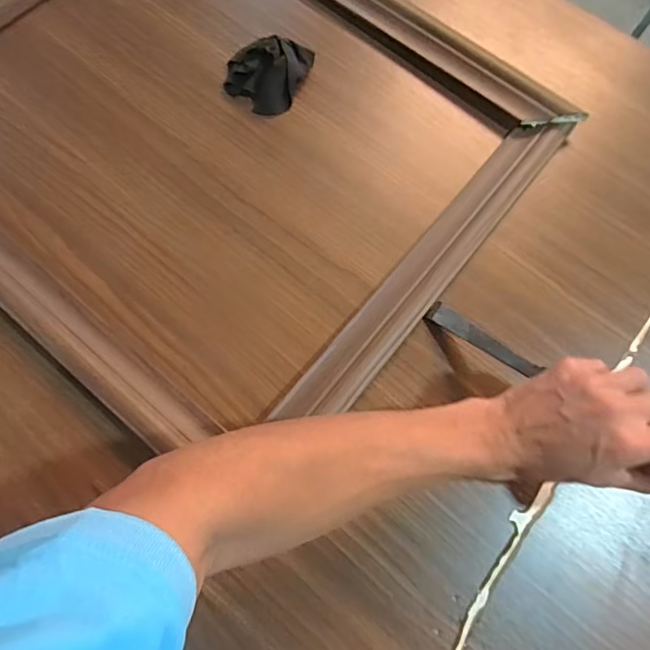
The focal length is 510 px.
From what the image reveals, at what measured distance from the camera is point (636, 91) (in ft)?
1.88

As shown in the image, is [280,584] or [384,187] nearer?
[280,584]

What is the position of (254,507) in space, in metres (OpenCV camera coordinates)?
(-0.036, 0.092, 0.262)

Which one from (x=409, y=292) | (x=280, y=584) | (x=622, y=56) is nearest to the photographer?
(x=280, y=584)

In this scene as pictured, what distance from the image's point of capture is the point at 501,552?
414 mm

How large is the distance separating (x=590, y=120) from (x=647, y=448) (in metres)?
0.40

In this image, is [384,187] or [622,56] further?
[622,56]

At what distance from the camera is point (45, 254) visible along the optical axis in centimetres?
46.1

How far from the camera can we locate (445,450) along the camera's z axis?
0.34 m

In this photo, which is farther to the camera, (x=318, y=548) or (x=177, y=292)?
(x=177, y=292)

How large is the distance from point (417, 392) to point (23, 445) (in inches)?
12.94

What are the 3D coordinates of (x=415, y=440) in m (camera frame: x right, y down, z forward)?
(0.058, 0.074, 0.332)

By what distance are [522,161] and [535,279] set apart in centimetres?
12.7

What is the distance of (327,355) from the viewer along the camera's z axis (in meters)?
0.44

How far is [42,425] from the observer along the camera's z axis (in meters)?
0.42

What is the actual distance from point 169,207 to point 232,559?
33.7cm

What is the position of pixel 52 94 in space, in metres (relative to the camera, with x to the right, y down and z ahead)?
(-0.288, -0.243, 0.524)

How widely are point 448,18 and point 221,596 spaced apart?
2.106ft

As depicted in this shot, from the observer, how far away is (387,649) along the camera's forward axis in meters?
0.39

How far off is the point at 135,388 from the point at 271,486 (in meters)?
0.20

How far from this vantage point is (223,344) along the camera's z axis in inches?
17.83

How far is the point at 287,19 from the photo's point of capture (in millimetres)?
578

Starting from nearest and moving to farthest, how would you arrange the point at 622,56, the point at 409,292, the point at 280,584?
the point at 280,584 < the point at 409,292 < the point at 622,56
